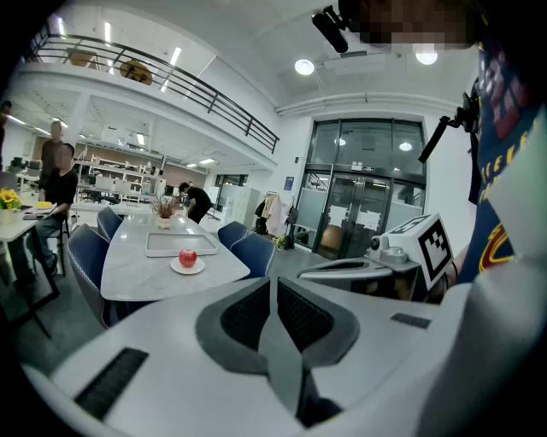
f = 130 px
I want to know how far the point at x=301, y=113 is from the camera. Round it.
157 in

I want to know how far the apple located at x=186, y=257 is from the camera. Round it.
19 in

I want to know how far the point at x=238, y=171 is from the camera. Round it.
214 in

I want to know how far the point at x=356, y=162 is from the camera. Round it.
124 in

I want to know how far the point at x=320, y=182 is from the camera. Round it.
152 in

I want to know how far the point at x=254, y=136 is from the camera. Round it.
145 in

